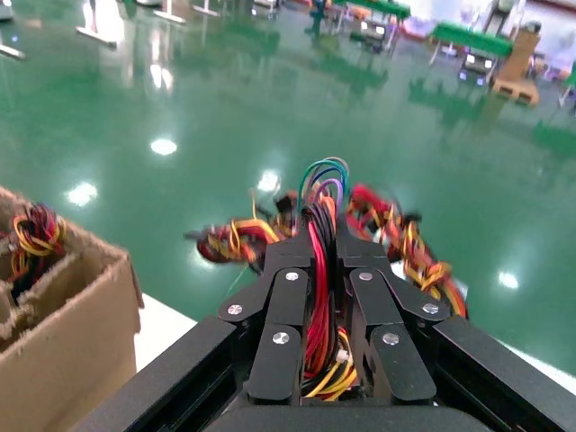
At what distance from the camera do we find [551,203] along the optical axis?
9.859 ft

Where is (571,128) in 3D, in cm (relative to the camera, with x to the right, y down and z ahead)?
(328.1, -101.8, 445.6)

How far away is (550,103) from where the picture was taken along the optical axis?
5.05m

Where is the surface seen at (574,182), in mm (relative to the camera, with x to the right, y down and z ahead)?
(2506, -295, 3356)

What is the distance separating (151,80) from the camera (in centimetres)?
322.3

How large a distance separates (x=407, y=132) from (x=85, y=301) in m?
3.47

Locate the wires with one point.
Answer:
[321, 302]

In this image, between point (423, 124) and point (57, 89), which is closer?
point (57, 89)

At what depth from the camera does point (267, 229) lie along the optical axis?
17.04 inches

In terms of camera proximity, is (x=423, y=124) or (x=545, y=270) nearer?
(x=545, y=270)

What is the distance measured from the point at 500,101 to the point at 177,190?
4.30 m

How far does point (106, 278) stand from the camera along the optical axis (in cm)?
44.2

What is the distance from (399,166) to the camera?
3.02m

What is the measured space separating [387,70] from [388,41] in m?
1.46

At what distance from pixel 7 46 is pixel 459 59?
220.03 inches

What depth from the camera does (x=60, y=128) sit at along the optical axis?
2.41 metres

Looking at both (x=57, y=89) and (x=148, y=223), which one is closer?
(x=148, y=223)

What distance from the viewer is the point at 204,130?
2.75 m
